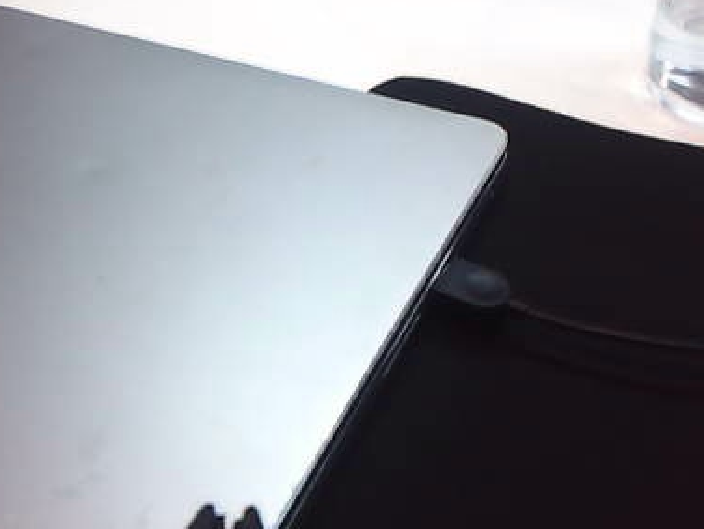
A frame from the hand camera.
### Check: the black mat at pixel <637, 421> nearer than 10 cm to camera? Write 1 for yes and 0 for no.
0

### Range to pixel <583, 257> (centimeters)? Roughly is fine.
27 cm

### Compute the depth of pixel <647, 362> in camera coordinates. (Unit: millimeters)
237 mm

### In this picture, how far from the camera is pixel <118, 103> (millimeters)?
303 mm

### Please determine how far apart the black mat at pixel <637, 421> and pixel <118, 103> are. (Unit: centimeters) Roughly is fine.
20 cm

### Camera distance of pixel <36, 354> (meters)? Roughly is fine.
0.22 m

